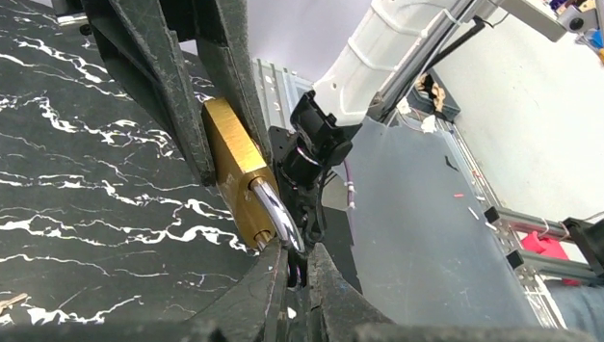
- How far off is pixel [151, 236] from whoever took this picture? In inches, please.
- around 18.3 in
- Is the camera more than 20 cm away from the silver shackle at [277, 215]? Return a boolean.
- false
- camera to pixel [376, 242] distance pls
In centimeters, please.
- around 64.3 cm
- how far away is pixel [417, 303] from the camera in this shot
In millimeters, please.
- around 598 mm
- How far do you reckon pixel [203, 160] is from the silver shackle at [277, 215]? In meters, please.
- around 0.040 m
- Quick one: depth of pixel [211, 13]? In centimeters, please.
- around 15.4 cm
